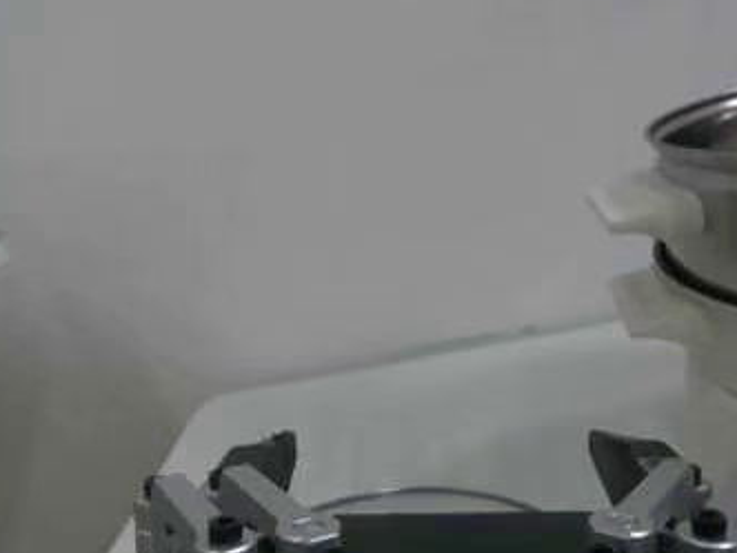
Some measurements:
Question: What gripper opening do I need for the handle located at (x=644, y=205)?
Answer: approx. 57 mm

